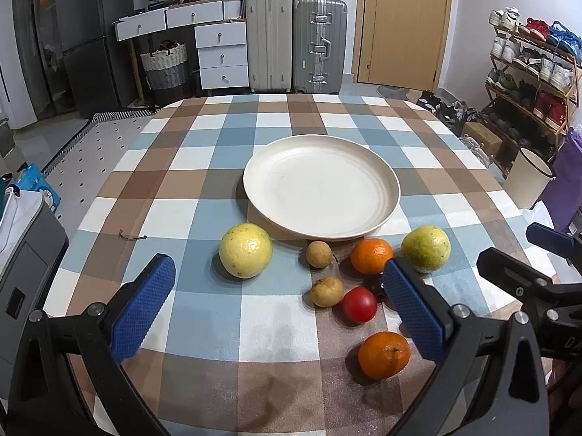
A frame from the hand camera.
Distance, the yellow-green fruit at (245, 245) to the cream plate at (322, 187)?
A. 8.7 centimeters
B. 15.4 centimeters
B.
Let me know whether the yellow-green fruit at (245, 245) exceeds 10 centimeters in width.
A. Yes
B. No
B.
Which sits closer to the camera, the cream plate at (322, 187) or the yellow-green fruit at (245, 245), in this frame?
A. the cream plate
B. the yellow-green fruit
B.
